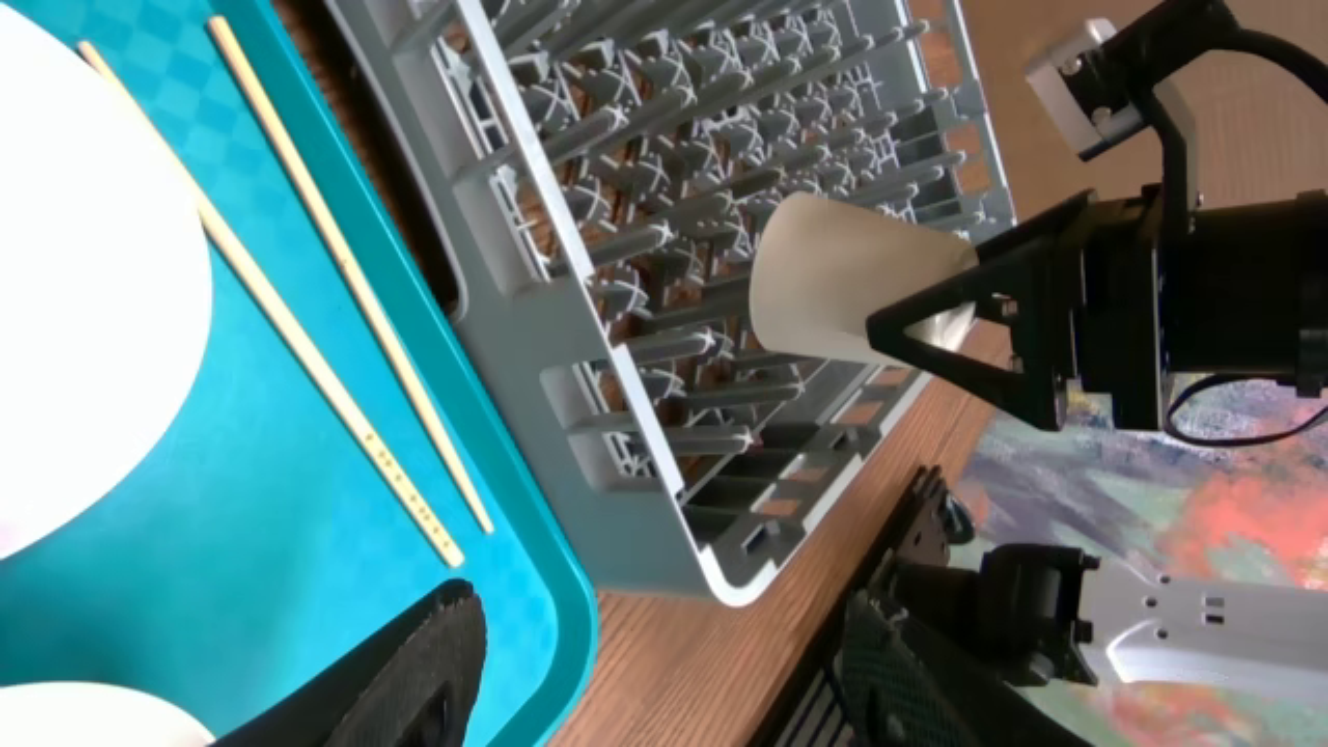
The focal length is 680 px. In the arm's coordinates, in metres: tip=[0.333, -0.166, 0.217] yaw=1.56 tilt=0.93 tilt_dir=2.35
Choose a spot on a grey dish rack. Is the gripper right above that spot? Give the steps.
Grey dish rack: pixel (611, 125)
Where the gripper would land: (257, 522)
Error right in the image ≈ 0.098 m
Error up in the image ≈ 0.166 m
Image right, in the arm's axes = (cos(yaw), sin(yaw)) = (cos(1.56), sin(1.56)) = (0.011, 1.000)
Image up, in the arm's axes = (-sin(yaw), cos(yaw)) = (-1.000, 0.011)
Move = error right × image right + error up × image up = 0.098 × (0.011, 1.000) + 0.166 × (-1.000, 0.011) = (-0.165, 0.100) m
Goal = tip + move = (0.333, -0.166) + (-0.165, 0.100) = (0.168, -0.066) m
Distance to move = √((-0.165)² + 0.100²) = 0.193 m
Lined up (within 0.02 m)? 0.193 ≥ 0.02, so no
